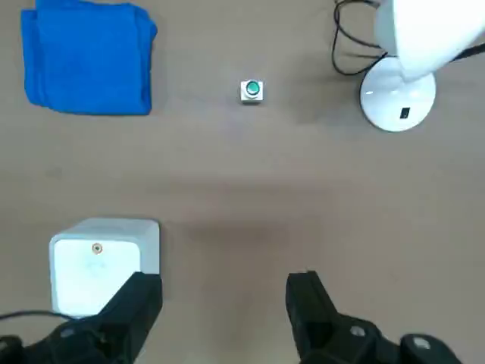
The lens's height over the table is 56.0 cm.
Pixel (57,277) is 11.6 cm above the table.
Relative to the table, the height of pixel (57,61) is 3.4 cm.
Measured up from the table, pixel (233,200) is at 0.0 cm.
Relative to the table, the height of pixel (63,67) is 3.4 cm.
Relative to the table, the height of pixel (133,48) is 3.0 cm.
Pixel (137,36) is 2.8 cm above the table.
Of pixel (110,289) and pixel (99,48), pixel (110,289) is higher.
